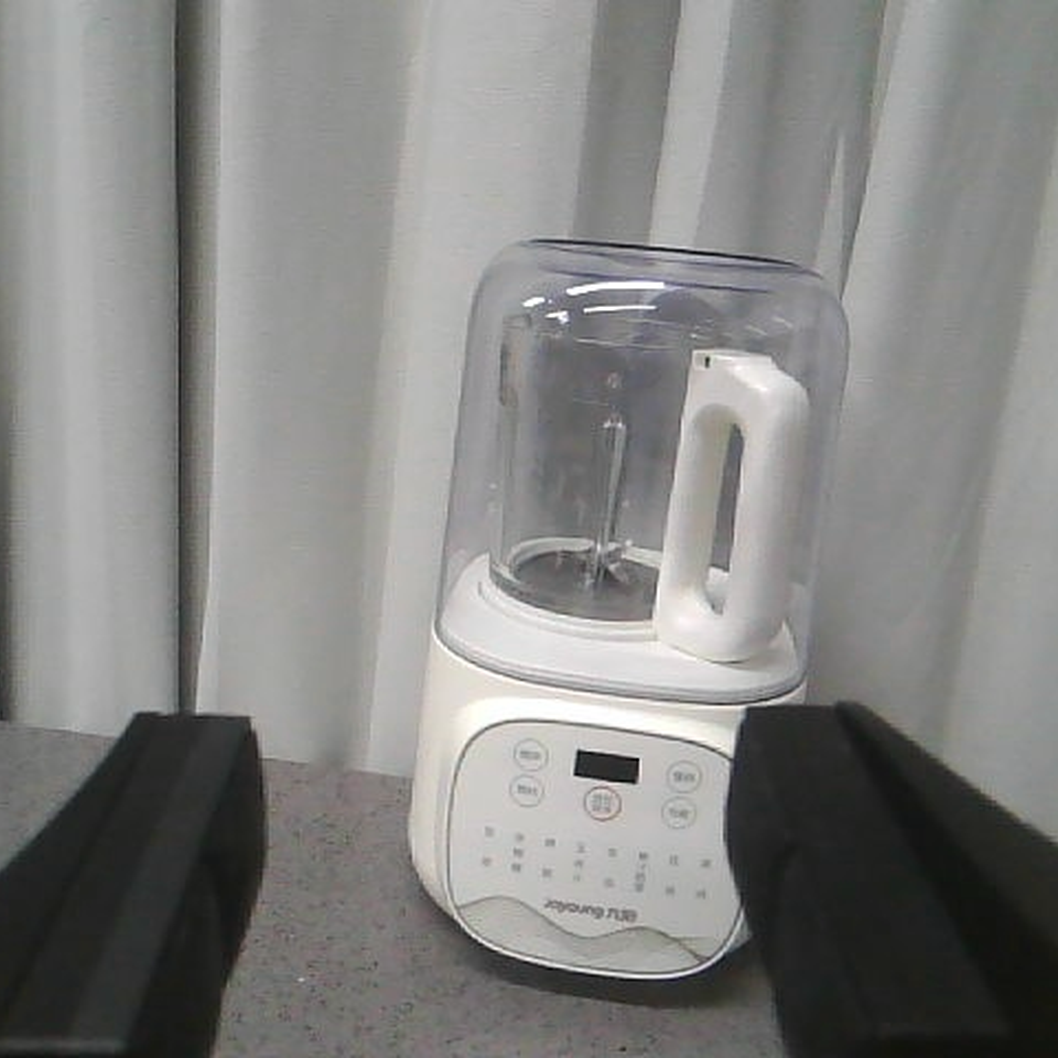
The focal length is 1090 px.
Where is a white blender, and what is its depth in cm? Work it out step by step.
Location: (594, 865)
Edges: (442, 587), (807, 632)
Apparent size = √((807 - 442)² + (632 - 587)²) = 368 px
True size ≈ 19.7 cm
Depth = focal length · true size / apparent size = 1090 · 19.7 / 368 = 58.4 cm
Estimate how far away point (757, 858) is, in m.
0.097
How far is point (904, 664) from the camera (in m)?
0.702
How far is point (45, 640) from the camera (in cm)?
78.7
